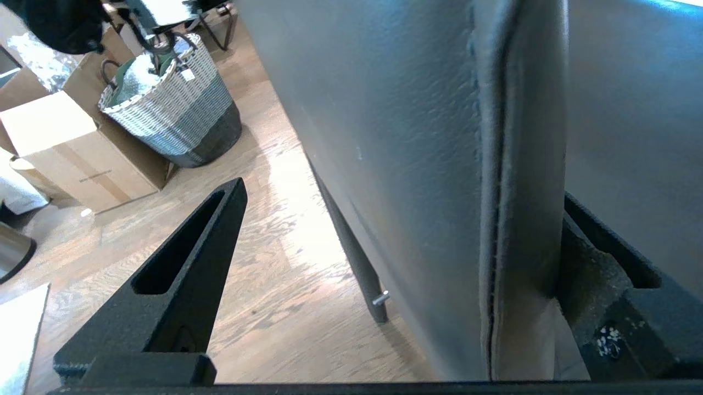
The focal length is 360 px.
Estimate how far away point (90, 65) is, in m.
1.231
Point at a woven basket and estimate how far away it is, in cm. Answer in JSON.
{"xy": [182, 117], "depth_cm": 125.2}
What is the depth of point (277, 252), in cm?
102.4
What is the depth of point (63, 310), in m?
1.113
